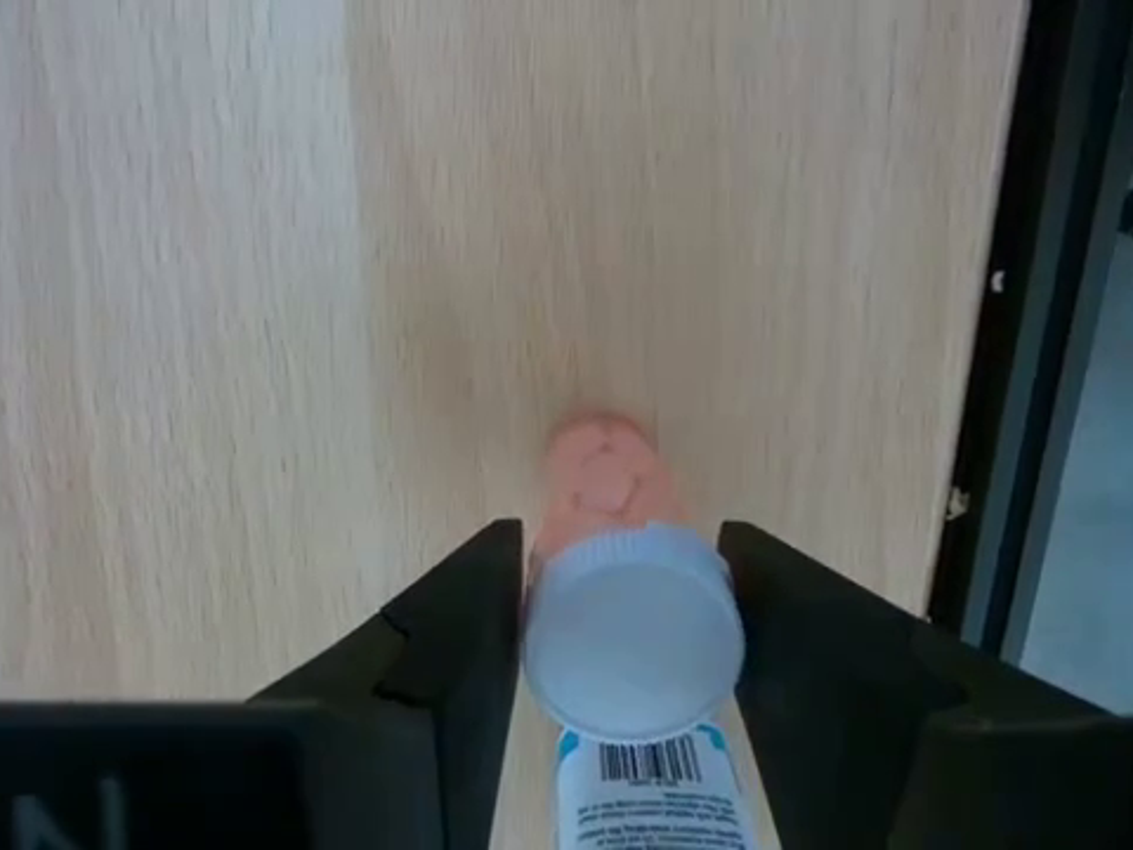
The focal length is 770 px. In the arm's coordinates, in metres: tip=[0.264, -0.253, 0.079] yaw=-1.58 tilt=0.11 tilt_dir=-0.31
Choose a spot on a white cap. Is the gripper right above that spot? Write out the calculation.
White cap: pixel (631, 629)
Where the gripper would land: (622, 564)
Offset right in the image ≈ -0.001 m
Offset up in the image ≈ 0.001 m
Image right, in the arm's axes = (cos(yaw), sin(yaw)) = (cos(-1.58), sin(-1.58)) = (-0.009, -1.000)
Image up, in the arm's axes = (-sin(yaw), cos(yaw)) = (1.000, -0.009)
Move = offset right × image right + offset up × image up = -0.001 × (-0.009, -1.000) + 0.001 × (1.000, -0.009) = (0.001, 0.001) m
Target = tip + move = (0.264, -0.253) + (0.001, 0.001) = (0.265, -0.252) m
Length of the move = √(0.001² + 0.001²) = 0.001 m
Lined up (within 0.02 m)? 0.001 < 0.02, so yes
